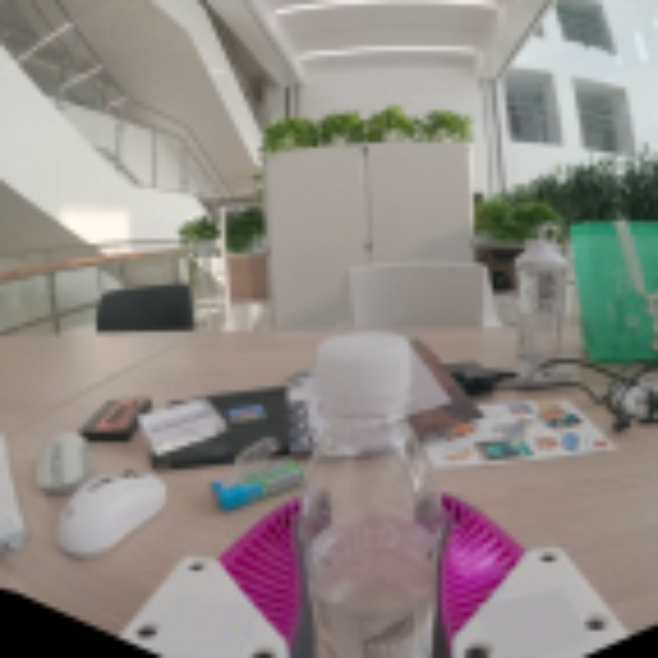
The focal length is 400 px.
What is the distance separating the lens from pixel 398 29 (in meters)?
5.810

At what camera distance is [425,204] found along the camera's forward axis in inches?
109.20

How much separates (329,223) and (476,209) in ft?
3.727

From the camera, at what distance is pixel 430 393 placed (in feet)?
1.546

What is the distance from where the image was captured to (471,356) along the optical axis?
71.8cm

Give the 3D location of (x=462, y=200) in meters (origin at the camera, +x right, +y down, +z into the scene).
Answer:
(0.954, -0.954, 2.723)

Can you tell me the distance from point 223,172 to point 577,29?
7.010 metres

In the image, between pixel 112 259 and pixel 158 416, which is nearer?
pixel 158 416

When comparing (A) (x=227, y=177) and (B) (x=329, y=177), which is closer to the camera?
(B) (x=329, y=177)

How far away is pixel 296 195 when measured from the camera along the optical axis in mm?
2890

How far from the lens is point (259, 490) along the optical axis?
1.076 feet

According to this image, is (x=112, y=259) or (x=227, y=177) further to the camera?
(x=227, y=177)

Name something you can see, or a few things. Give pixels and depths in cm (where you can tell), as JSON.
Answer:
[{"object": "white mouse", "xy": [112, 513], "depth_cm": 26.8}, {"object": "clear plastic water bottle", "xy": [370, 522]}, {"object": "wooden table", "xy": [135, 568], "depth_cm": 23.1}]

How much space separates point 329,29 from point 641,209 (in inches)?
240.42

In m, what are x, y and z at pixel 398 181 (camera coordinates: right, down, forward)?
(0.481, -1.078, 2.766)

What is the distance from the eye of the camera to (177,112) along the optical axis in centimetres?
541.1

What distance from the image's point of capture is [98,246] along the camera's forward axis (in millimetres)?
3373

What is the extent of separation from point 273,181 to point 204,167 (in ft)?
12.478
